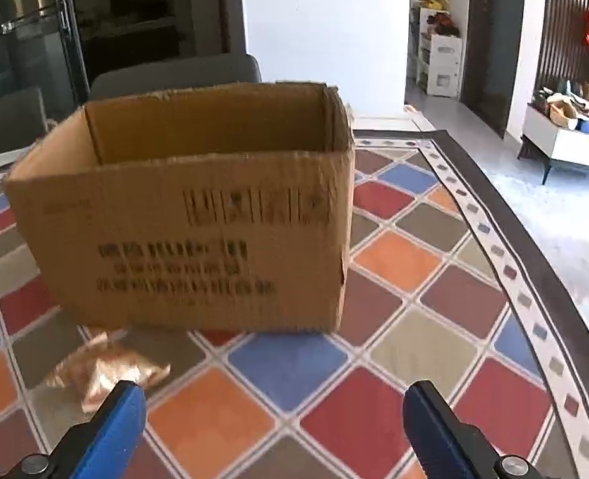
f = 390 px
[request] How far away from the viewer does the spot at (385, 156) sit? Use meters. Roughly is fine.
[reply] 0.55 meters, roughly.
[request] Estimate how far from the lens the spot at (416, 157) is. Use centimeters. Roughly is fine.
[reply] Approximately 55 centimeters.
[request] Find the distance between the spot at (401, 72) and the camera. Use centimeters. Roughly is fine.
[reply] I'd estimate 137 centimeters.
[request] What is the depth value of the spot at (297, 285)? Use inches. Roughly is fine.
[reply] About 10 inches.
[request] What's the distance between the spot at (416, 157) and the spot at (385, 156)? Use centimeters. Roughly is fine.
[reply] My estimate is 5 centimeters.
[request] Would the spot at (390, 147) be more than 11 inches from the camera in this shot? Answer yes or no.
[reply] Yes
